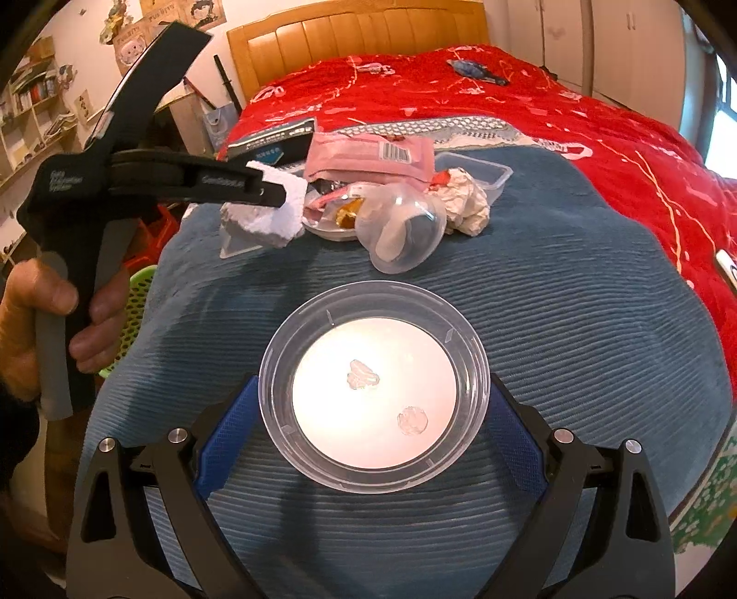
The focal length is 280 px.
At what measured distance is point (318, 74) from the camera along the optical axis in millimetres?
1115

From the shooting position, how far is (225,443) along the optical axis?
0.07 metres

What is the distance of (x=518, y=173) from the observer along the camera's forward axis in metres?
0.30

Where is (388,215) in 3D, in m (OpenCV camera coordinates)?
(0.012, -0.054, 0.183)

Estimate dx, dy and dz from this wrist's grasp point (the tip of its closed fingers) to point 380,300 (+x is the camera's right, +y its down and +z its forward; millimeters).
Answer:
(4, -35, 7)

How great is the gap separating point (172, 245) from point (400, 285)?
39.3 centimetres

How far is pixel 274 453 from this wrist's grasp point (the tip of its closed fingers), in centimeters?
7.4

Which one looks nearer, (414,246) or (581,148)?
(414,246)

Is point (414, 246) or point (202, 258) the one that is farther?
point (202, 258)

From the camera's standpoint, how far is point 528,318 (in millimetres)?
148

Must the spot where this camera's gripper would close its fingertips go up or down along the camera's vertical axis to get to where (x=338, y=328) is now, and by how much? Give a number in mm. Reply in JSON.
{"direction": "up", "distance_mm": 22}

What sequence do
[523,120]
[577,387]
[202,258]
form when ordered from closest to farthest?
[577,387]
[202,258]
[523,120]

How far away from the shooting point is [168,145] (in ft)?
4.10

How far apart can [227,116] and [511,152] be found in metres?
1.75

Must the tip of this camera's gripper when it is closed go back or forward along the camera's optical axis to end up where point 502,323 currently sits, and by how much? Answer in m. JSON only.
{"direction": "forward", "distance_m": 0.021}

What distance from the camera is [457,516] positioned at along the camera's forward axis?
3.76 inches

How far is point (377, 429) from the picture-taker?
0.352ft

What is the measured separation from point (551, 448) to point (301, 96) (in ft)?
4.47

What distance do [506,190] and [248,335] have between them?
0.29 meters

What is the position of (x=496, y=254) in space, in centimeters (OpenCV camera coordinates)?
(8.9, -3.1, 18.7)

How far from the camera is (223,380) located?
0.17m

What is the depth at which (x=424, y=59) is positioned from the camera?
112.4 centimetres

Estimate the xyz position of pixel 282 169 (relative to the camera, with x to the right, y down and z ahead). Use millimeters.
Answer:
(-147, -212, 422)

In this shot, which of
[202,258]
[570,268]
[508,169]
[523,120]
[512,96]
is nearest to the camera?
[570,268]

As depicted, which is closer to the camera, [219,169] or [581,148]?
[219,169]

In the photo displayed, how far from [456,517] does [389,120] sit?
0.61m

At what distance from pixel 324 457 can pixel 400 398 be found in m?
0.04
